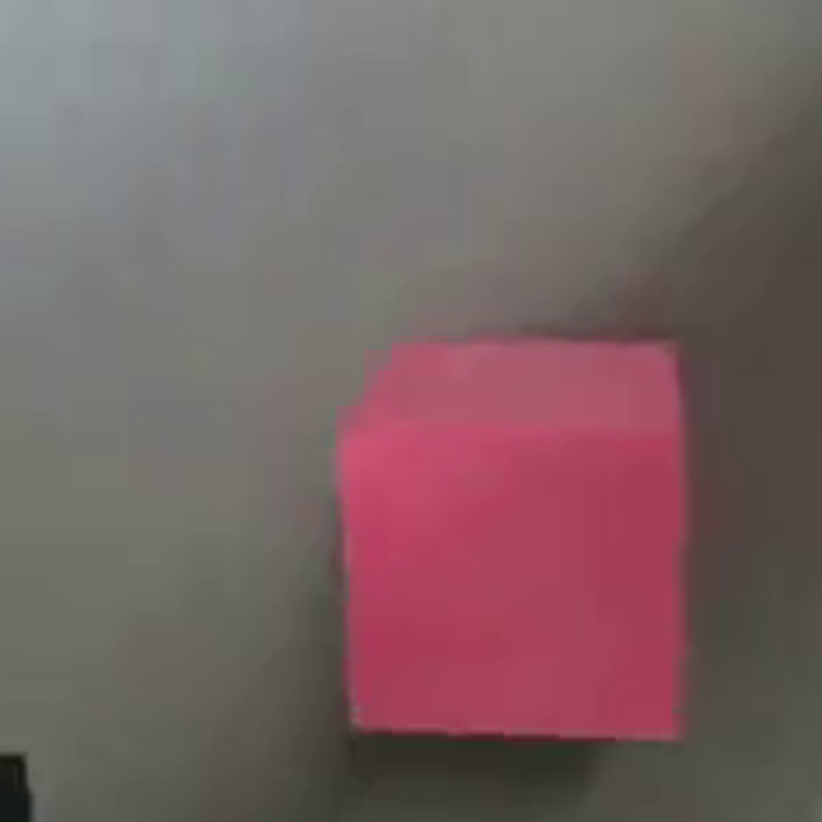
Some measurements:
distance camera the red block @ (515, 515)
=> Close to 22.9 centimetres.
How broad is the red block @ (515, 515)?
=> About 5.8 centimetres.
